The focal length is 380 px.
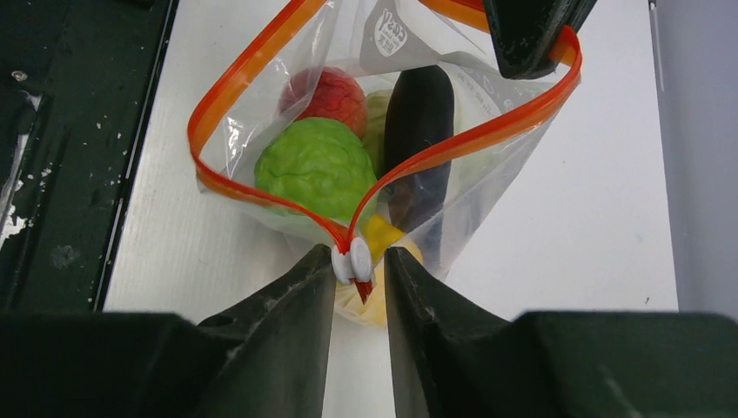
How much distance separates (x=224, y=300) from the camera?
0.30m

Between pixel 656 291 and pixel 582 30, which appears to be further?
pixel 582 30

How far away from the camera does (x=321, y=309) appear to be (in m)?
0.11

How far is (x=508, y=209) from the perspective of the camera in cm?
43.7

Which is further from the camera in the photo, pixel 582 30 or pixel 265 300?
pixel 582 30

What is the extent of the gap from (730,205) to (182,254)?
720 millimetres

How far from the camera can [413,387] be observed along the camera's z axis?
7.4cm

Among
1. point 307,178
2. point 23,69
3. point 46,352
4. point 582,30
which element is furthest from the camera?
point 582,30

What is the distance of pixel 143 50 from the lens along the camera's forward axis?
1.004ft

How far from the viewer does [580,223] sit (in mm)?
484

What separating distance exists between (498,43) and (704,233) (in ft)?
2.10

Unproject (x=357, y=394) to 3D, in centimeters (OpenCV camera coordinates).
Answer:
(-0.8, 16.3, 32.7)

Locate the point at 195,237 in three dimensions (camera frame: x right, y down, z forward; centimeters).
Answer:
(-13.6, 2.4, 29.9)

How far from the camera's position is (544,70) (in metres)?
0.13

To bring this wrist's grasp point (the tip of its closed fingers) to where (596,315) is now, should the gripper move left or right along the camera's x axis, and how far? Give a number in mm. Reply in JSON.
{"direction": "right", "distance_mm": 24}

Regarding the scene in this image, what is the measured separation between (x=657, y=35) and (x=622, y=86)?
0.571ft

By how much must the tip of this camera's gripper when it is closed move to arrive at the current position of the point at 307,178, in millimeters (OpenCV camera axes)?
(-27, -33, 42)

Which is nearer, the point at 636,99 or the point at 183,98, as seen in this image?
the point at 183,98

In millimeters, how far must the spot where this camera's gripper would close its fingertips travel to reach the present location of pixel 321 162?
64

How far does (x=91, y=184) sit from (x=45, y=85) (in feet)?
0.26

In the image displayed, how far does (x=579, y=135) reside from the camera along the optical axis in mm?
515

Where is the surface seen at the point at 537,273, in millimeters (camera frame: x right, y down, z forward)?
(201, 77, 438)

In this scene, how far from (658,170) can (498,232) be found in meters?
0.35

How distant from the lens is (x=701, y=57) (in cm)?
60.5

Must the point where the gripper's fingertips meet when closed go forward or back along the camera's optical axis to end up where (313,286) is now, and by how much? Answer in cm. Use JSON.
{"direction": "back", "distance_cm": 4.8}

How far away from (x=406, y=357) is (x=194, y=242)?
0.26m

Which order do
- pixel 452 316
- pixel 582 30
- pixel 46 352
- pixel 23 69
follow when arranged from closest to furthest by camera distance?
pixel 46 352 → pixel 452 316 → pixel 23 69 → pixel 582 30
